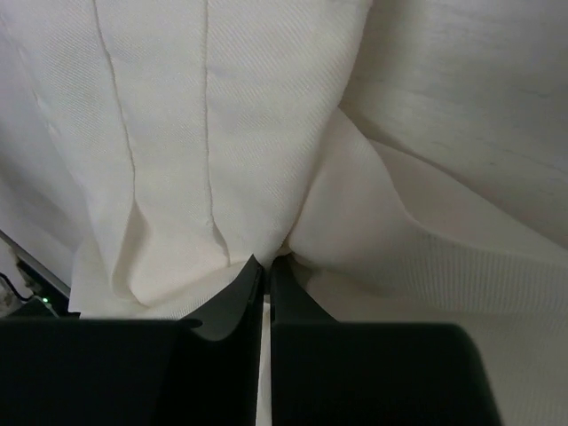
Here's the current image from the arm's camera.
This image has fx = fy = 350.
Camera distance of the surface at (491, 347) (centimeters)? 12.7 centimetres
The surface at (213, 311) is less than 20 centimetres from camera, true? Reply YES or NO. YES
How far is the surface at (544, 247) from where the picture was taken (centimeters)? 10.2 centimetres
